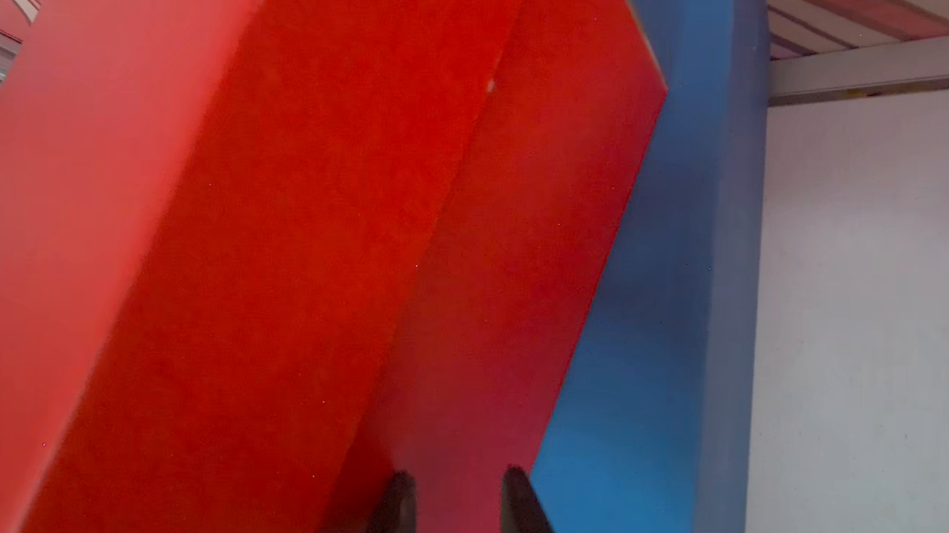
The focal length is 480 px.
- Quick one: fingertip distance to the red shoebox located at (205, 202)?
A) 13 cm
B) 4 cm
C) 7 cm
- C)
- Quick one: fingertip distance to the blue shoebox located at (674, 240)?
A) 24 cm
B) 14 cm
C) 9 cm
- C)
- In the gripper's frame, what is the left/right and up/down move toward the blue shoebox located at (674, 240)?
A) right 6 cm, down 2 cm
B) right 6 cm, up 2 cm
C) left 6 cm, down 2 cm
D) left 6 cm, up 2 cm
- B)
